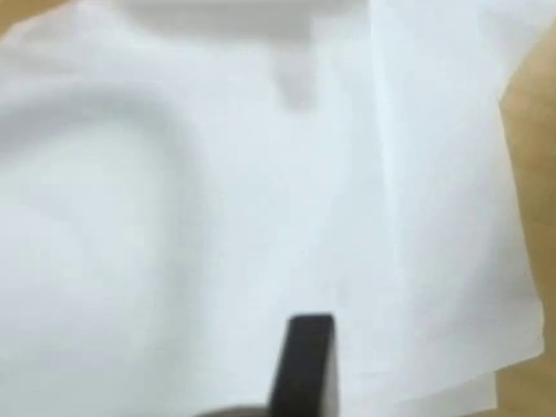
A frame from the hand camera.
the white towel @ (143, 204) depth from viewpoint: 9 in
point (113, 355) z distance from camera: 9 in
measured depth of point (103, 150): 9 in
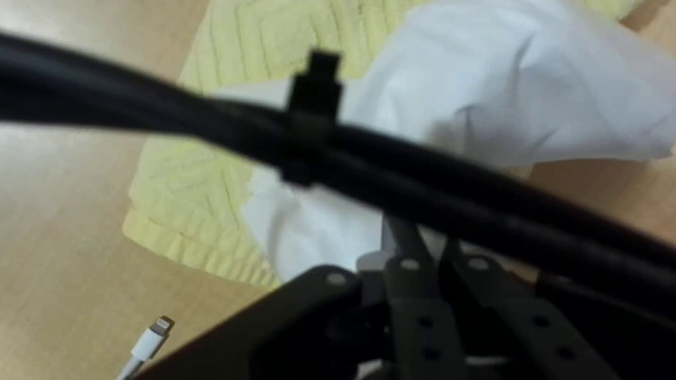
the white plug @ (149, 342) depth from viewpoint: 10 in
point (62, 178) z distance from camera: 10 in
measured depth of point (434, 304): 4 in
